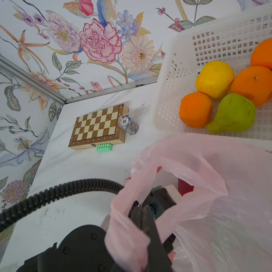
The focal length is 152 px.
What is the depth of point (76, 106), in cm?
71.6
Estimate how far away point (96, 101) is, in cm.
64.3
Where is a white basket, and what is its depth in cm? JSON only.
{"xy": [169, 70], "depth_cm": 36.1}
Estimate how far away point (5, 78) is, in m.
0.637
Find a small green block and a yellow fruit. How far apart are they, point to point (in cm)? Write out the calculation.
Small green block: at (104, 147), depth ≈ 48.7 cm
Yellow fruit: at (214, 78), depth ≈ 31.3 cm
Difference in the image plane ≈ 30.7 cm
Depth difference = 48.7 - 31.3 = 17.4 cm
Total distance = √(difference in the image plane² + depth difference²) = √(30.7² + 17.4²) = 35.3 cm
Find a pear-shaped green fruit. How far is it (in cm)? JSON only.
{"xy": [234, 112], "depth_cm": 26.9}
